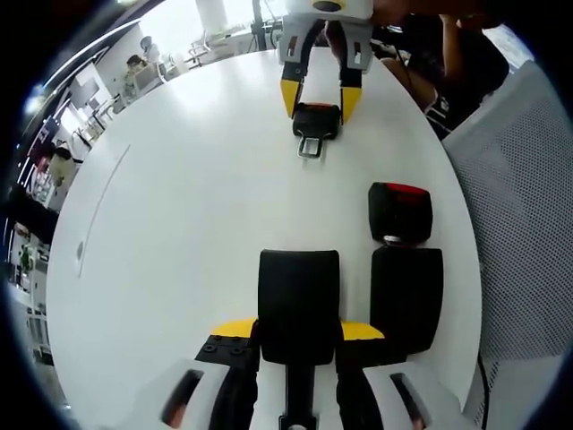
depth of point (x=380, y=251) 0.115 meters
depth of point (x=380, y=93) 0.227 meters
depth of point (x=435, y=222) 0.141 meters
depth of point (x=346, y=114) 0.172 meters
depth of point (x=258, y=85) 0.253 meters
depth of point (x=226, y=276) 0.138 meters
